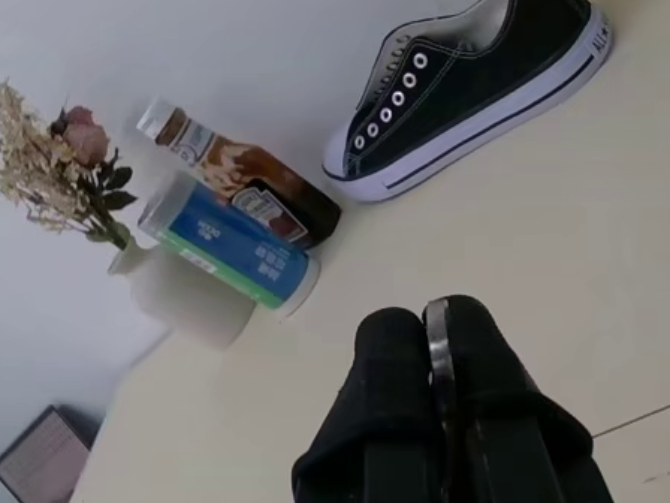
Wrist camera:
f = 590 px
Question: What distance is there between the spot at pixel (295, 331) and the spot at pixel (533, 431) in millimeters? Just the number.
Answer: 448

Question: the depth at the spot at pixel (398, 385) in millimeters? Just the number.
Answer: 71

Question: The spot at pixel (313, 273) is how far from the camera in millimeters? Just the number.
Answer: 529

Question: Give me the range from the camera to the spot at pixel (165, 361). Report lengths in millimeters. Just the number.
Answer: 756

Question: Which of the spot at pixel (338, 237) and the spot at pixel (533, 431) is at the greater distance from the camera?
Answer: spot at pixel (338, 237)

